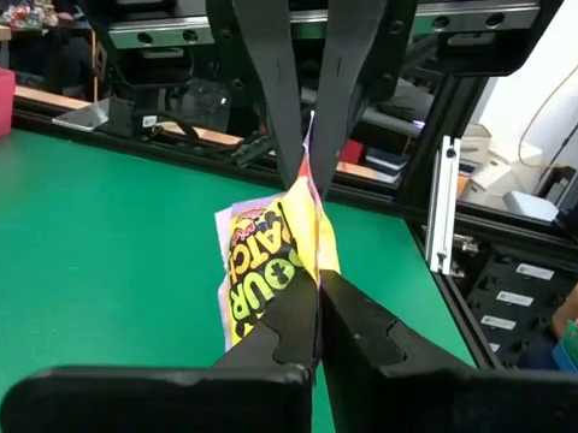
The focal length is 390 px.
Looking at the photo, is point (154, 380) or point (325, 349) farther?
point (325, 349)

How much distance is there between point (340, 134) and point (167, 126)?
435mm

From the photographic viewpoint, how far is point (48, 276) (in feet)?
0.826

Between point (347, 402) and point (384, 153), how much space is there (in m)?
0.724

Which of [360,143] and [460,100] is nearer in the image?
[460,100]

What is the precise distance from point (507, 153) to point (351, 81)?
10.539 ft

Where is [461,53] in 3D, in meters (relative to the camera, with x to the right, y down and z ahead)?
(0.078, -0.074, 0.181)

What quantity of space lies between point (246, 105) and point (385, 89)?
0.198 feet

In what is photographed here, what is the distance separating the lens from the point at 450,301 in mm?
351

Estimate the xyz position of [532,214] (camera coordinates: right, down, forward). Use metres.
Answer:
(0.419, -0.003, 0.695)

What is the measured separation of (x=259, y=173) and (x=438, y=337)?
0.869 feet

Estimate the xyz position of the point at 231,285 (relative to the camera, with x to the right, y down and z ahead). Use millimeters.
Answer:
(-18, 21, 120)

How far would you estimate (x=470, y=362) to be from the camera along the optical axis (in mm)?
284

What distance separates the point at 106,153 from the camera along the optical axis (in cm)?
44.6

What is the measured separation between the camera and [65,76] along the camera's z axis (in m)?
1.996

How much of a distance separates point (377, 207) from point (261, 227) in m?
0.382

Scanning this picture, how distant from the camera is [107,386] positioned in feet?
0.114

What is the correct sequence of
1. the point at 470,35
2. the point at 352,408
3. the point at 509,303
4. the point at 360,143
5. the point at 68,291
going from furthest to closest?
the point at 360,143, the point at 509,303, the point at 68,291, the point at 470,35, the point at 352,408

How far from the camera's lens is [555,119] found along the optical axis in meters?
2.754

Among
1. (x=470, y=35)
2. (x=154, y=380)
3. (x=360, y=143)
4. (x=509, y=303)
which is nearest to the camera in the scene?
(x=154, y=380)

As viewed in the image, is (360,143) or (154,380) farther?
(360,143)

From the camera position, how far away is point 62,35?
184.9 cm

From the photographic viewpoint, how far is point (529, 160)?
2.912 m
